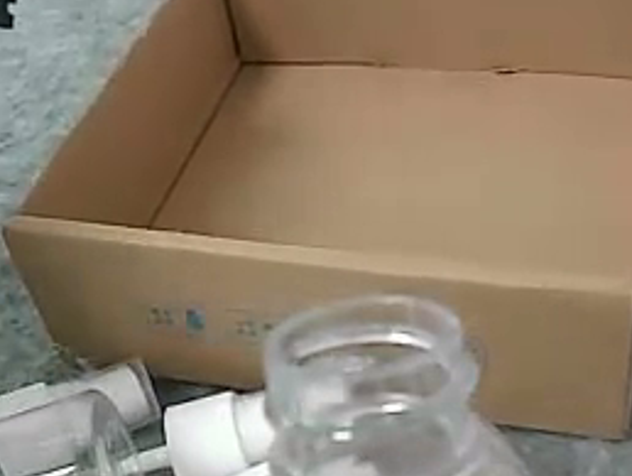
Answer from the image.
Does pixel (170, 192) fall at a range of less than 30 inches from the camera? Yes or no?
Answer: yes
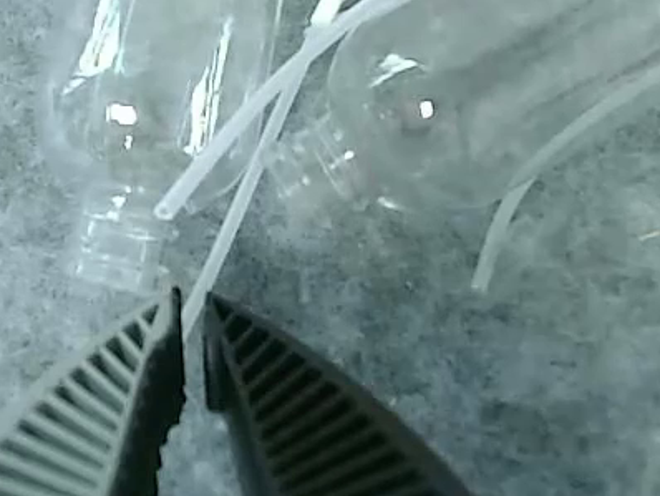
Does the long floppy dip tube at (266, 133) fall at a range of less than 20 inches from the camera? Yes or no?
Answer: yes
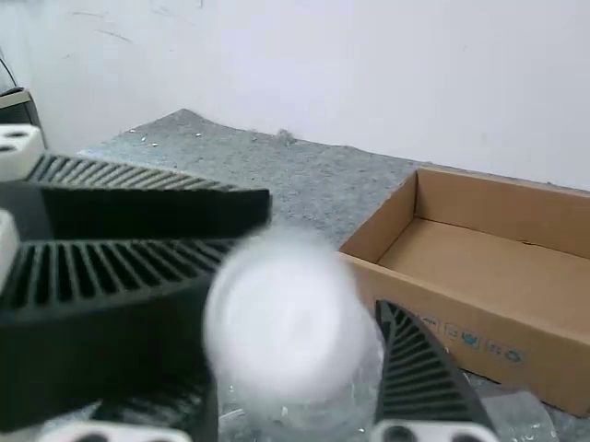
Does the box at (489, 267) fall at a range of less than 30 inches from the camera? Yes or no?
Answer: yes
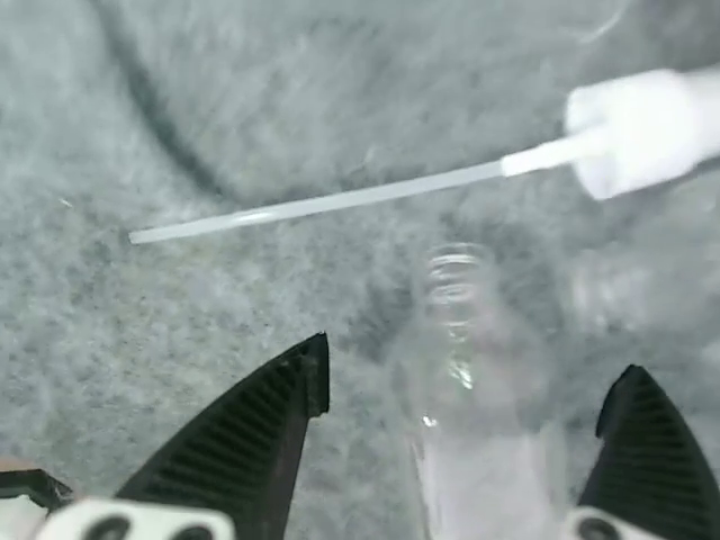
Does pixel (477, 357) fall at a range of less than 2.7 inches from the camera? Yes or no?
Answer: no
